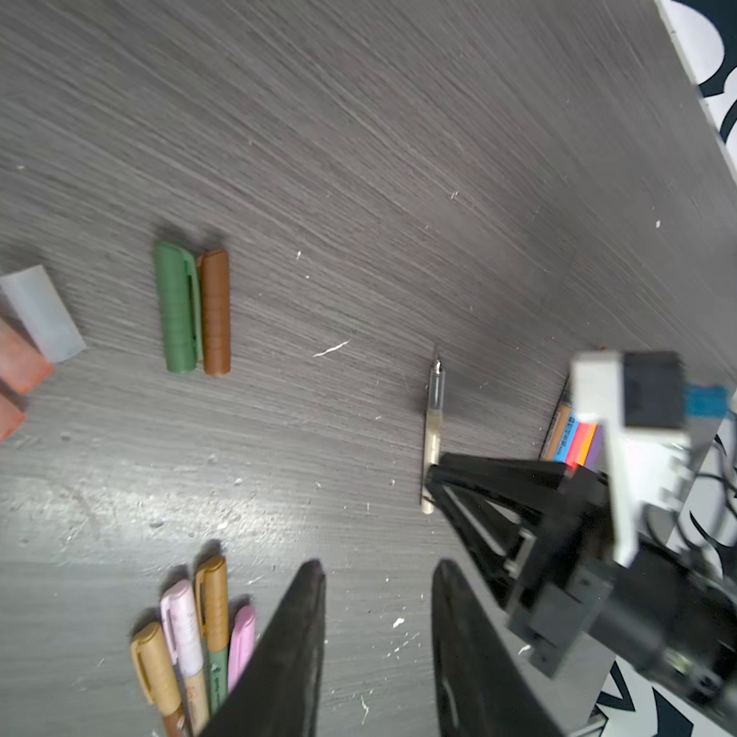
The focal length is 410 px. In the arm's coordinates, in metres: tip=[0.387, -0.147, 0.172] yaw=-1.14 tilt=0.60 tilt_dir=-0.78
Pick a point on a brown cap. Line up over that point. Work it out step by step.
Brown cap: at (214, 311)
Where the gripper would land: (216, 385)
Error right in the image ≈ 0.000 m
Error up in the image ≈ 0.039 m
Image right, in the arm's axes = (cos(yaw), sin(yaw)) = (cos(-1.14), sin(-1.14)) = (0.418, -0.909)
Image up, in the arm's axes = (-sin(yaw), cos(yaw)) = (0.909, 0.418)
Move = error right · image right + error up · image up = 0.000 · (0.418, -0.909) + 0.039 · (0.909, 0.418) = (0.035, 0.016) m
New position = tip + move = (0.387, -0.147) + (0.035, 0.016) = (0.422, -0.131) m
Distance to move = √(0.035² + 0.016²) = 0.038 m
Already lined up (within 0.02 m)? 0.038 ≥ 0.02, so no
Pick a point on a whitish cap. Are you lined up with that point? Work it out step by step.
Whitish cap: at (42, 311)
Where the gripper would land: (216, 385)
Error right in the image ≈ -0.066 m
Error up in the image ≈ 0.046 m
Image right, in the arm's axes = (cos(yaw), sin(yaw)) = (cos(-1.14), sin(-1.14)) = (0.418, -0.909)
Image up, in the arm's axes = (-sin(yaw), cos(yaw)) = (0.909, 0.418)
Move = error right · image right + error up · image up = -0.066 · (0.418, -0.909) + 0.046 · (0.909, 0.418) = (0.014, 0.079) m
New position = tip + move = (0.387, -0.147) + (0.014, 0.079) = (0.401, -0.068) m
Distance to move = √(0.014² + 0.079²) = 0.080 m
Lined up (within 0.02 m)? 0.080 ≥ 0.02, so no
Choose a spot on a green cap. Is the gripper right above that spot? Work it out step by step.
Green cap: at (177, 305)
Where the gripper would land: (216, 385)
Error right in the image ≈ -0.015 m
Error up in the image ≈ 0.043 m
Image right, in the arm's axes = (cos(yaw), sin(yaw)) = (cos(-1.14), sin(-1.14)) = (0.418, -0.909)
Image up, in the arm's axes = (-sin(yaw), cos(yaw)) = (0.909, 0.418)
Move = error right · image right + error up · image up = -0.015 · (0.418, -0.909) + 0.043 · (0.909, 0.418) = (0.033, 0.032) m
New position = tip + move = (0.387, -0.147) + (0.033, 0.032) = (0.420, -0.115) m
Distance to move = √(0.033² + 0.032²) = 0.046 m
Lined up (within 0.02 m)? 0.046 ≥ 0.02, so no
